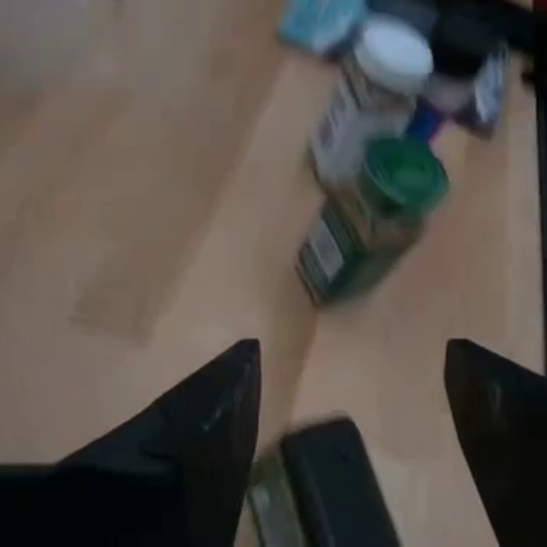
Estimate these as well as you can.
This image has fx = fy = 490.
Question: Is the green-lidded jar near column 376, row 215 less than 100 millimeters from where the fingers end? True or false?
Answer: false

